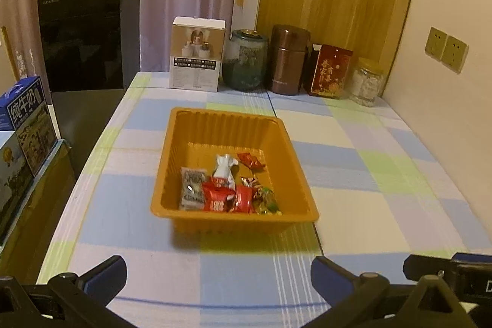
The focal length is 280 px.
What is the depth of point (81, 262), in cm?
33.4
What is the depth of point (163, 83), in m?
0.749
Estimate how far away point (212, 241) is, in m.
0.384
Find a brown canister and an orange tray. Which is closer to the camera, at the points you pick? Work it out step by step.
Brown canister: pixel (288, 47), depth ≈ 68.9 cm
Orange tray: pixel (198, 135), depth ≈ 54.0 cm
Comparison: 54.0 < 68.9
Closer: orange tray
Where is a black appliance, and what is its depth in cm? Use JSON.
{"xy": [90, 27], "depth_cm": 74.8}
